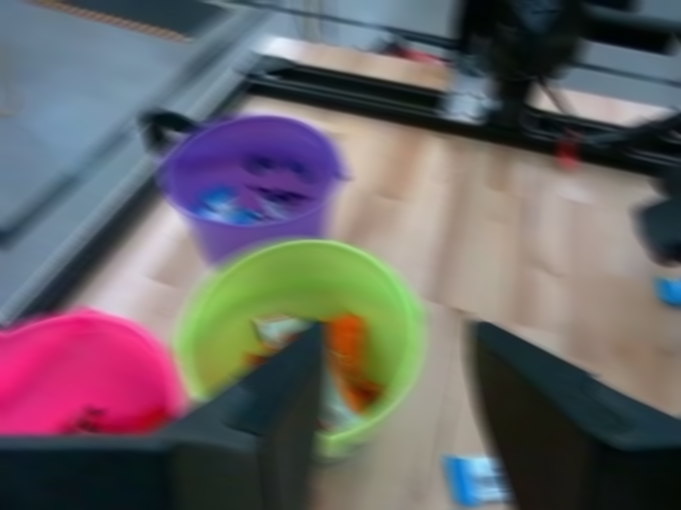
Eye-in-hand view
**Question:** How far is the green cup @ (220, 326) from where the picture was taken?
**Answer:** 32.4 cm

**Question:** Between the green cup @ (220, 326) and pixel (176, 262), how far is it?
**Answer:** 16.8 cm

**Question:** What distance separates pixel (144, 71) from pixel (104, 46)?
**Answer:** 38.3 cm

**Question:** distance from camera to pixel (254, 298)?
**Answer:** 34.7 cm

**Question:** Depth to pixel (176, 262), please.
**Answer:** 46.5 cm

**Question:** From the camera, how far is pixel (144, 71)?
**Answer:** 240.9 cm

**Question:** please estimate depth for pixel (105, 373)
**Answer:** 32.0 cm

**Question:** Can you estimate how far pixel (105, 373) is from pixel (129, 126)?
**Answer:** 203.7 cm

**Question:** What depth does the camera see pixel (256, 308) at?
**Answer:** 35.2 cm

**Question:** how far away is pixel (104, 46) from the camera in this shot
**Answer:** 256.9 cm

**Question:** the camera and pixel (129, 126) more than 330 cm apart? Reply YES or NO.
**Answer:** NO

